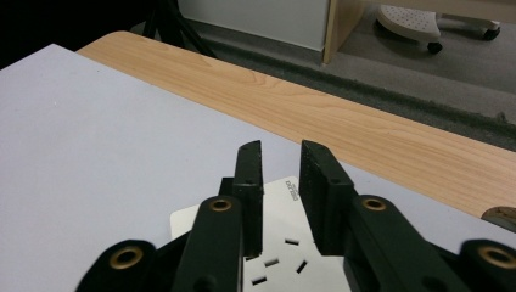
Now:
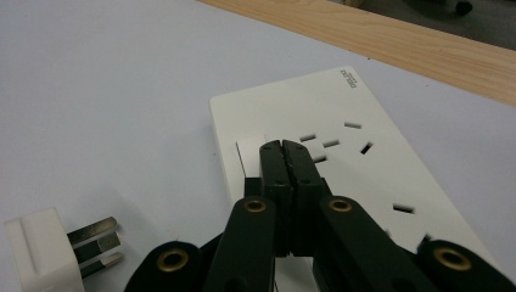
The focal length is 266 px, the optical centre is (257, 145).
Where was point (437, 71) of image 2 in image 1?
[385, 155]
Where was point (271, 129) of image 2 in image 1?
hidden
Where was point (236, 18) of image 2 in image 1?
[204, 111]
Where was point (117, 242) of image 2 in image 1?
out of view
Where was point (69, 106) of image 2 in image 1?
[47, 210]
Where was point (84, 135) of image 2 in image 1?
[58, 243]
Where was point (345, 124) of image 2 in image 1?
[285, 241]
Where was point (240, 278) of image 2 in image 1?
on the gripper
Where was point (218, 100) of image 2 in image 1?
[176, 216]
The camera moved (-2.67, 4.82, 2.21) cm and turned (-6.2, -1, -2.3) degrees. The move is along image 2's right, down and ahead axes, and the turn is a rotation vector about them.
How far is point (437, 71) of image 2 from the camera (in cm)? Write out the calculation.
Same point in image 1: (385, 155)
Lens distortion: small
With the camera's turn undone = (385, 155) rotated by (6.2, 1, 2.3) degrees = (391, 131)
Shift in y = 131 - 71 = 60 px
Pixels from centre = 131 - 145 = -14 px
Depth = (focal length * move down - pixels from centre * move ahead) / shift = (266 * 4.82 - (-14) * 2.21) / 60 = (1282.12 - (-30.94)) / 60 = 1313.06 / 60 = 21.9 cm
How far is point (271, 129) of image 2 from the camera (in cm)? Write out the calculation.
Same point in image 1: hidden, so can't triangulate
Depth by eye: about 13.0 cm
